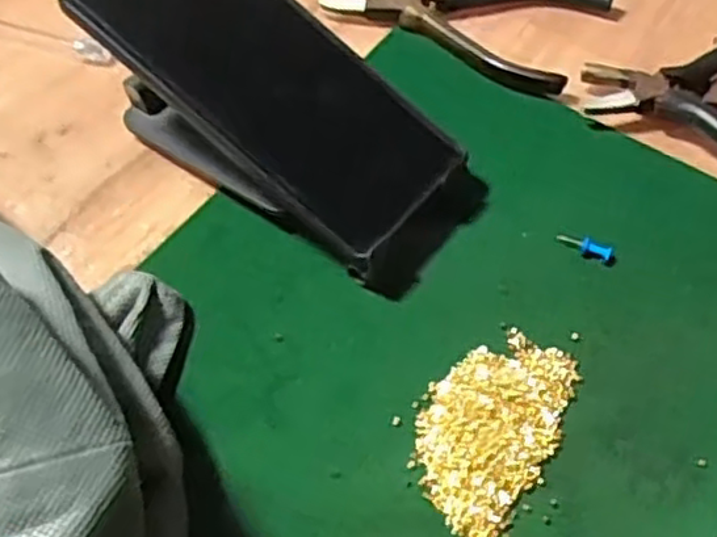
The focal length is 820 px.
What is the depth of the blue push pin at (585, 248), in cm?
36.0
